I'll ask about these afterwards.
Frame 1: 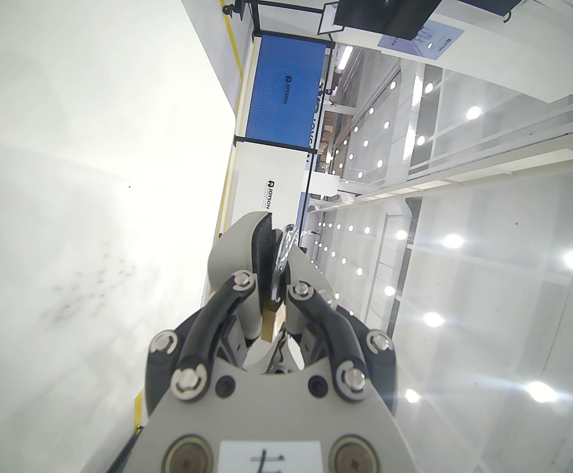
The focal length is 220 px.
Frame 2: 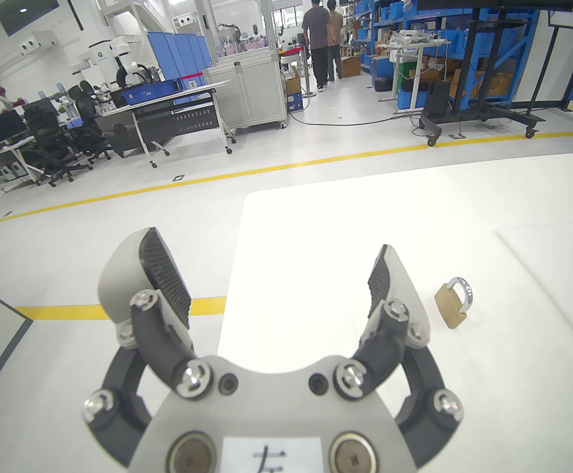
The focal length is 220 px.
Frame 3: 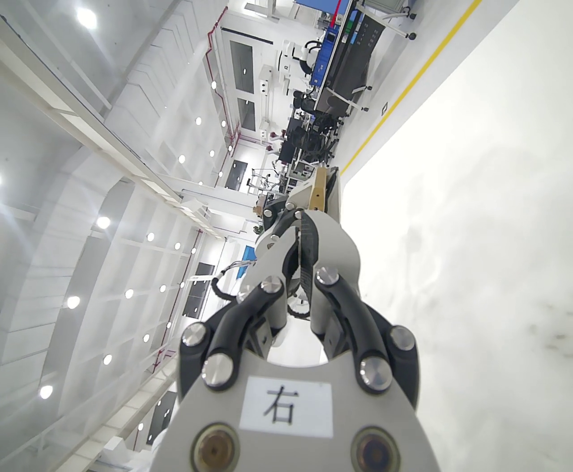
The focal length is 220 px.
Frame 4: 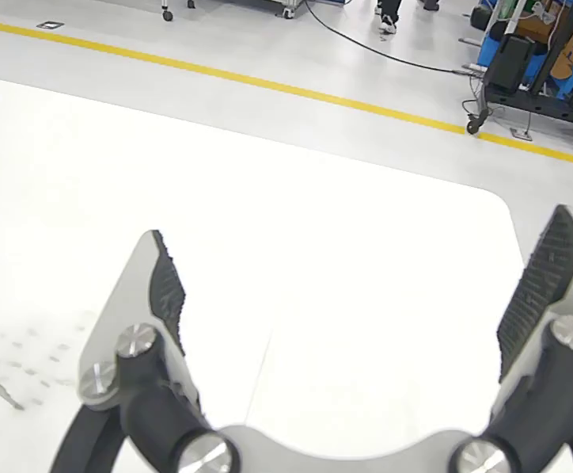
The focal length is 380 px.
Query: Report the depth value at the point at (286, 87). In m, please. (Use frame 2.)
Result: 3.37 m
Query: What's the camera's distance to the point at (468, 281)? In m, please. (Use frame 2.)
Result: 0.28 m
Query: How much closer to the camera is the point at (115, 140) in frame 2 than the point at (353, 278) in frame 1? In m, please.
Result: 7.17 m
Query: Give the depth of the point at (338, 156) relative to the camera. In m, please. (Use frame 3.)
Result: 4.30 m
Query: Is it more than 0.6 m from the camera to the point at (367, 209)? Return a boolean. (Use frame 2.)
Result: false
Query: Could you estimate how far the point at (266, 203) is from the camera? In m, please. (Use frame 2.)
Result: 0.49 m
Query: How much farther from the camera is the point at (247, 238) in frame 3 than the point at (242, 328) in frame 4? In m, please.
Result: 6.10 m
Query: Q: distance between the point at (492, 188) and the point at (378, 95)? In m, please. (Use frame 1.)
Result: 5.77 m
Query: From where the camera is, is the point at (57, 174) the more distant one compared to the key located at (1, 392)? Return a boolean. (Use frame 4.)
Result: true
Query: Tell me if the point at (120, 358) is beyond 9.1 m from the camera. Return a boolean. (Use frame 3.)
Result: false
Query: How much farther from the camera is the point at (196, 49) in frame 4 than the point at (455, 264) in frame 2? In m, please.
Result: 2.17 m
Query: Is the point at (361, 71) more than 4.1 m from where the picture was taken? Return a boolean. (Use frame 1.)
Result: true
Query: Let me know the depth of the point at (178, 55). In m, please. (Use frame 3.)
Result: 3.77 m
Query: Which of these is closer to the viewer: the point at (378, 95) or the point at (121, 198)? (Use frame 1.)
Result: the point at (121, 198)
